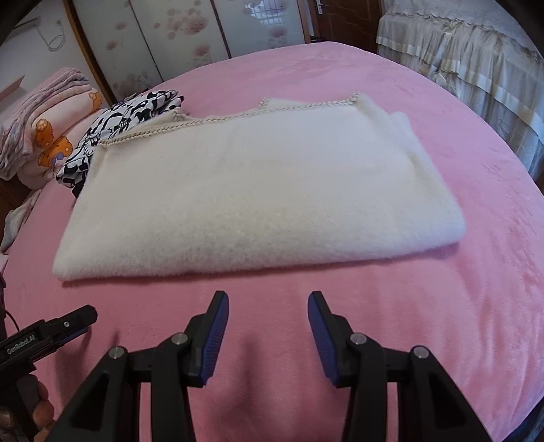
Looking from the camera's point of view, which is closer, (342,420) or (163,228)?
(342,420)

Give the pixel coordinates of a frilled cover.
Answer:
(465, 52)

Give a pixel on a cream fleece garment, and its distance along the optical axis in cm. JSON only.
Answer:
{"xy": [252, 185], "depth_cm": 20.4}

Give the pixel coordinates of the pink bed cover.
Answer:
(484, 279)

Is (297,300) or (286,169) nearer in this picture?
(297,300)

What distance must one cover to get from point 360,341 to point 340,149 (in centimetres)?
21.6

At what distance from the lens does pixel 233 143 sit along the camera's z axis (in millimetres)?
265

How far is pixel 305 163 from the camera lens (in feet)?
0.73

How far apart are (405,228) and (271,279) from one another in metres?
0.12

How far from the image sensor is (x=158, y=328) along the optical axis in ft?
0.51

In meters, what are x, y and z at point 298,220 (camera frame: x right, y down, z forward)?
(0.021, -0.001, 0.175)

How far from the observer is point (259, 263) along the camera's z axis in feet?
0.57

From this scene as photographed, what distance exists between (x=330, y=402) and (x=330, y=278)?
92 millimetres

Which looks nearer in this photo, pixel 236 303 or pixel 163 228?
pixel 236 303

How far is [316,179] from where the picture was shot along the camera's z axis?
20.4 cm

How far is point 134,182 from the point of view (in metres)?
0.26

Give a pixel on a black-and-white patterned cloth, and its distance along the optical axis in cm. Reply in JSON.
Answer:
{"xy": [123, 121], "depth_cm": 39.1}

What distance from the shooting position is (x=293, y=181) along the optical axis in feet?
0.67

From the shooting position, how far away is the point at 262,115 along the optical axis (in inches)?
12.15

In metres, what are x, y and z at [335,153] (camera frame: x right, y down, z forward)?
(0.071, -0.076, 0.231)

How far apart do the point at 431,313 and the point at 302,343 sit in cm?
10.0
